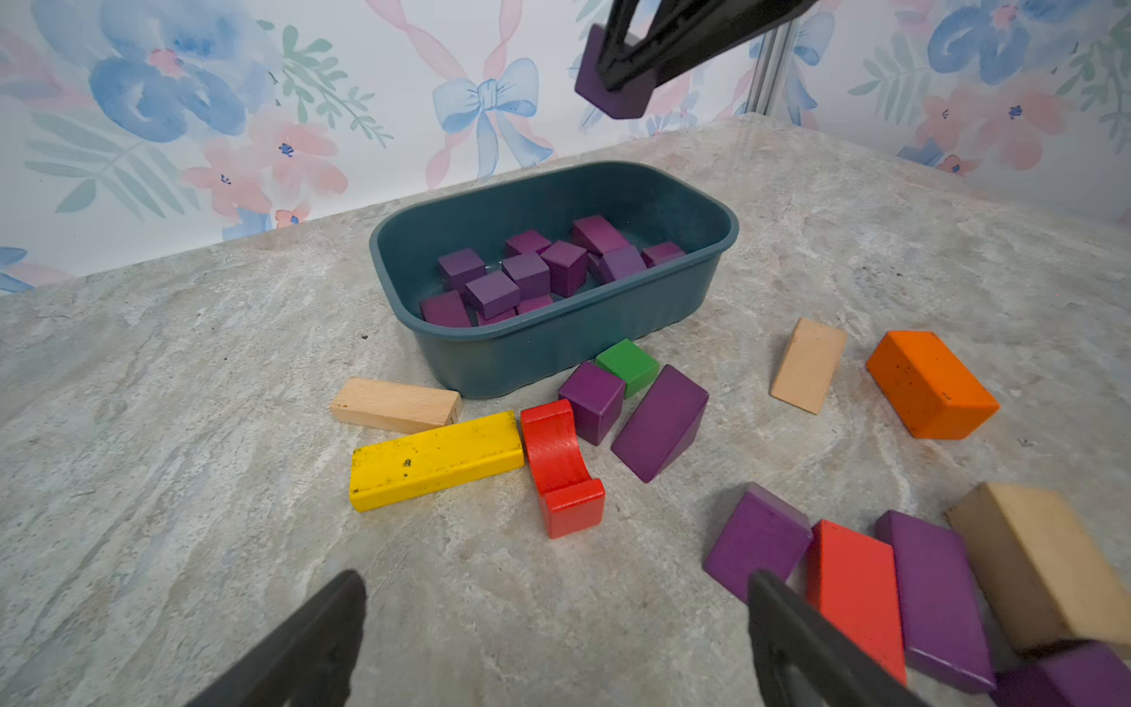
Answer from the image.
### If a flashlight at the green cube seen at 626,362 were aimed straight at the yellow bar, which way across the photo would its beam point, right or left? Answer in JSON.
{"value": "left"}

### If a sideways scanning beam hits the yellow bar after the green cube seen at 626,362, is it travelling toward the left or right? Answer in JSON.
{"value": "left"}

